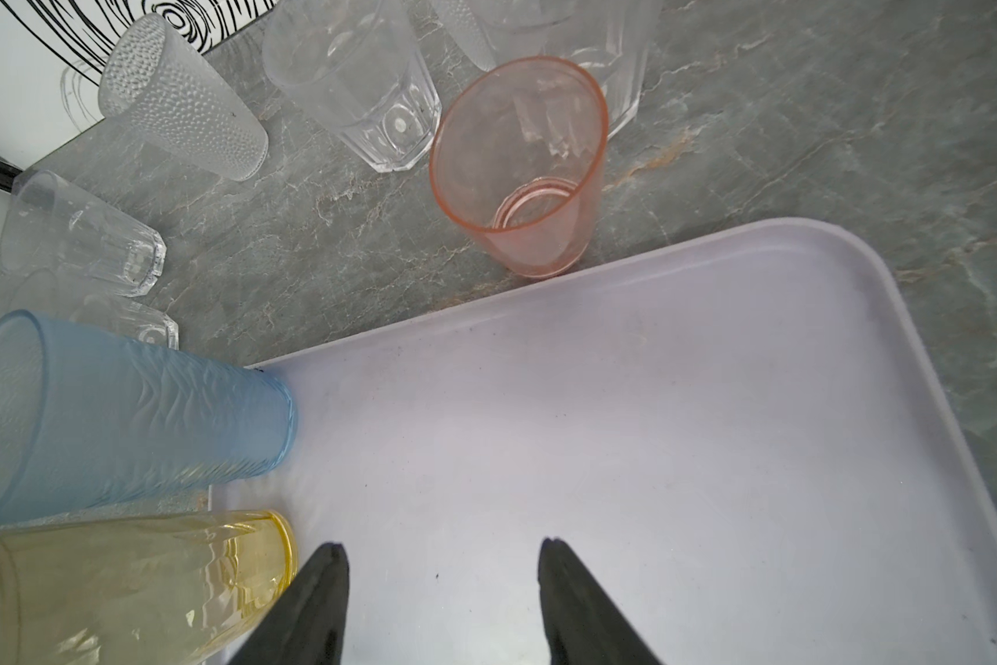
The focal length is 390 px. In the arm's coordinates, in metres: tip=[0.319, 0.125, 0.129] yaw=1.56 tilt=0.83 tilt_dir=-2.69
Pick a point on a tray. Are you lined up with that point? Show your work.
Tray: pixel (686, 406)
Where the gripper would land if it went straight down: (538, 499)
Offset right in the image ≈ 0.071 m
Offset up in the image ≈ 0.041 m
Image right, in the arm's axes = (cos(yaw), sin(yaw)) = (cos(1.56), sin(1.56)) = (0.011, 1.000)
Image up, in the arm's axes = (-sin(yaw), cos(yaw)) = (-1.000, 0.011)
Move = offset right × image right + offset up × image up = 0.071 × (0.011, 1.000) + 0.041 × (-1.000, 0.011) = (-0.040, 0.071) m
Goal = tip + move = (0.319, 0.125) + (-0.040, 0.071) = (0.279, 0.196) m
Distance to move = √((-0.040)² + 0.071²) = 0.081 m
Lined up (within 0.02 m)? 0.081 ≥ 0.02, so no
